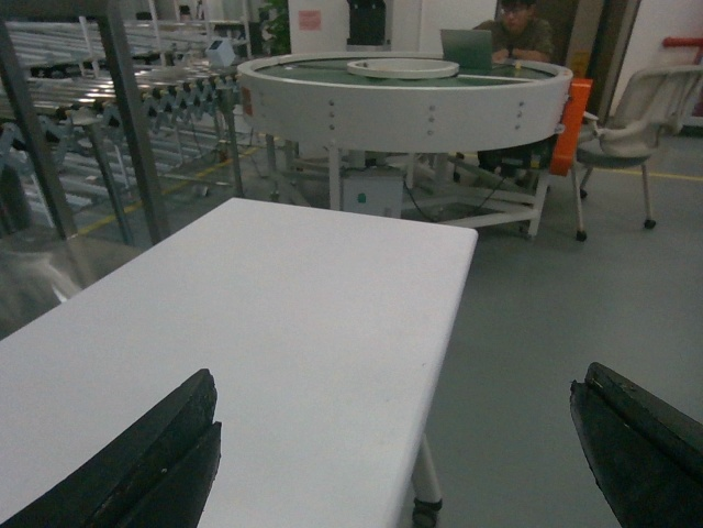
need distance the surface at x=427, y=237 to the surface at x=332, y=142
1.129 m
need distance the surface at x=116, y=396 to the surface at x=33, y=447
0.073 m
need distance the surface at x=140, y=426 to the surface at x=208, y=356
0.427 m
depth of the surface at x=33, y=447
0.382 m
